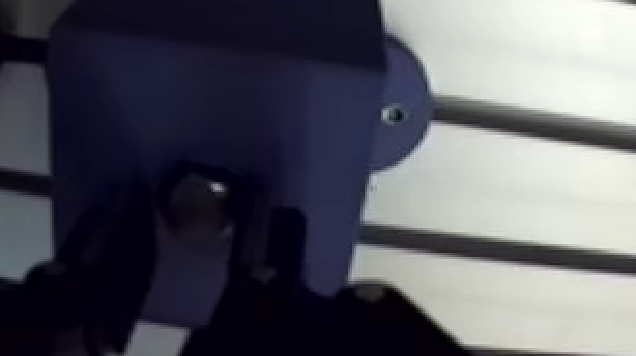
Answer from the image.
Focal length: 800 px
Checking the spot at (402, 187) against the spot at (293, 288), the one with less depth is the spot at (293, 288).
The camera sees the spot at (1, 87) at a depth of 24.7 cm.
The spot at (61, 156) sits 17.7 cm from the camera.
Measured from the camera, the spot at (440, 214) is 26.5 cm away.
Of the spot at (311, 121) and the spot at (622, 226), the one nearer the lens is the spot at (311, 121).
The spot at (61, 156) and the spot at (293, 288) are 7.3 cm apart.
